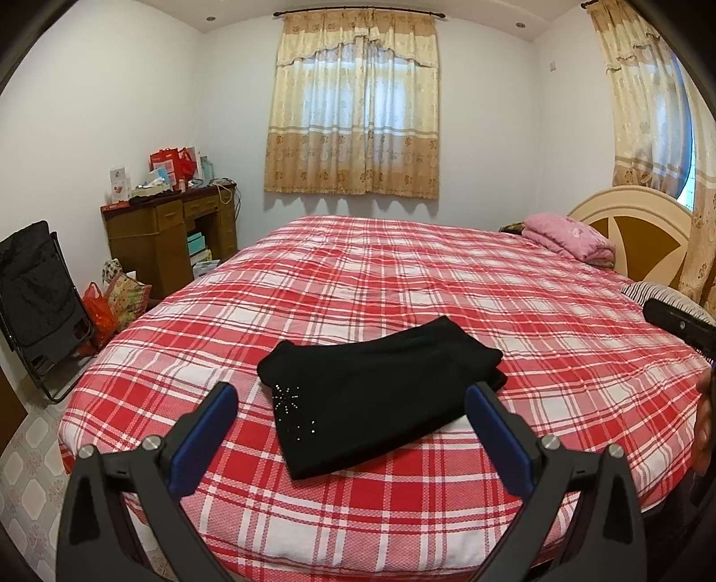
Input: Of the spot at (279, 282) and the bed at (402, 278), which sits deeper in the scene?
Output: The bed at (402, 278).
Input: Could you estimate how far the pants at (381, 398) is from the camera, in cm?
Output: 29.8 cm.
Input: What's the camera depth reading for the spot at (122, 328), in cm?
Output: 121.4 cm.
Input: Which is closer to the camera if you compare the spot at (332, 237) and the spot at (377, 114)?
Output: The spot at (332, 237).
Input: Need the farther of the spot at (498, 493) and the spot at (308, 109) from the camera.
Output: The spot at (308, 109).
